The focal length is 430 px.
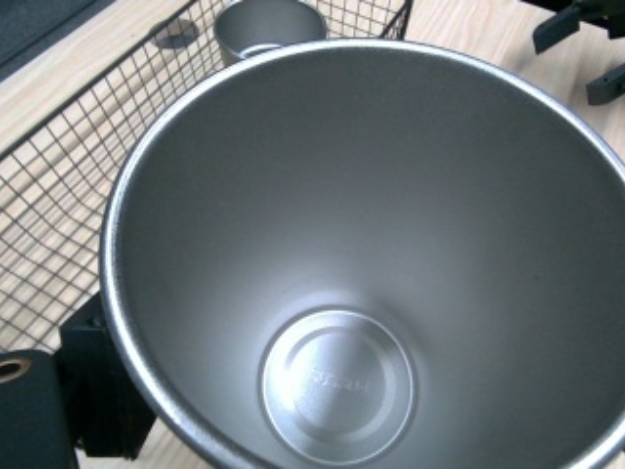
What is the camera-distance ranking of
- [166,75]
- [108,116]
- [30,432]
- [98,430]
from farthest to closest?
1. [166,75]
2. [108,116]
3. [98,430]
4. [30,432]

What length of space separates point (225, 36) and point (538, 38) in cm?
26.7

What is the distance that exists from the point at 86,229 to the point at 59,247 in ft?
0.07

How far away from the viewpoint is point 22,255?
296 mm

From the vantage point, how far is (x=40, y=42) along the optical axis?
147.2cm

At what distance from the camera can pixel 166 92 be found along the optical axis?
1.245 feet

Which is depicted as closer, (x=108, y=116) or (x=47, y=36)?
(x=108, y=116)

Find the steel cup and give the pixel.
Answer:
(340,382)

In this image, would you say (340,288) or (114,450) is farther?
(340,288)

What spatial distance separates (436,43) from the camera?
1.391 ft

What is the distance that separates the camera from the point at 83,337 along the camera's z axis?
0.07 metres

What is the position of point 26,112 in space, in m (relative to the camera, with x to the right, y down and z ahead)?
(-0.245, -0.105, 0.368)

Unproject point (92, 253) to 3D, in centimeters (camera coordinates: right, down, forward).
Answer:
(-15.4, 1.3, 30.1)

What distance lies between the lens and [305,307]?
138 millimetres

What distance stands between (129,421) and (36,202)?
28.0 centimetres

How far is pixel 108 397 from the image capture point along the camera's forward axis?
7.2 cm

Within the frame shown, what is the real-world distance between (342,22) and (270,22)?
0.405ft

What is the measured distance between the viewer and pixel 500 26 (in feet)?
1.44
